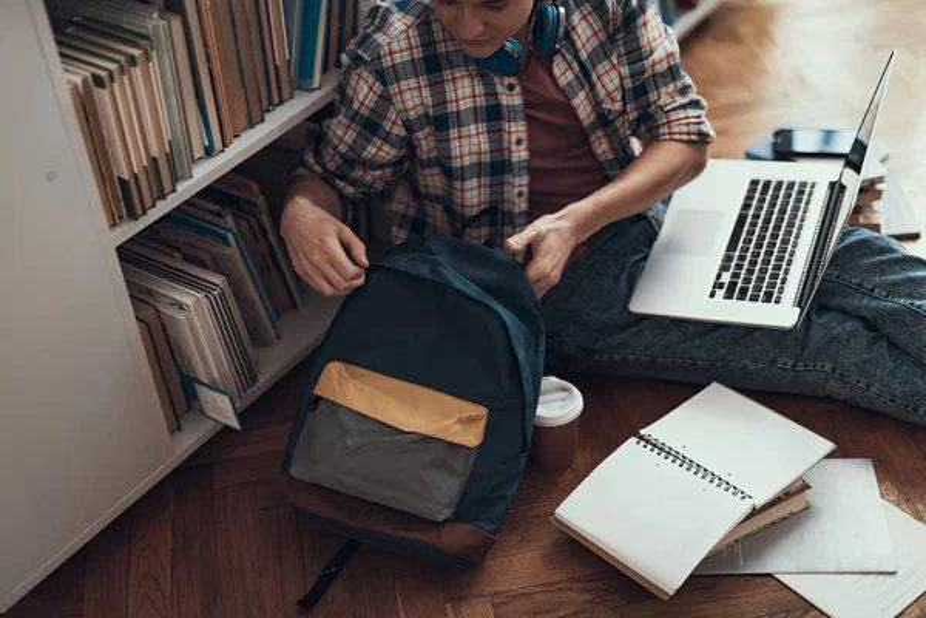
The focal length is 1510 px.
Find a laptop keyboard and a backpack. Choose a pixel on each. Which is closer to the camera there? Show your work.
Laptop keyboard: at (763, 241), depth ~ 204.0 cm
Backpack: at (422, 407), depth ~ 182.9 cm
Depths: 182.9 < 204.0
Answer: backpack
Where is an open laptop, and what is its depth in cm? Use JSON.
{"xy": [753, 237], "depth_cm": 205.4}
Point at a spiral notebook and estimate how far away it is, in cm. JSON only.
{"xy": [686, 485], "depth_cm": 186.0}
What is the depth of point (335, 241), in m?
1.85
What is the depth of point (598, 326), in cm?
204.3
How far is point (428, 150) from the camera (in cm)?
196.9
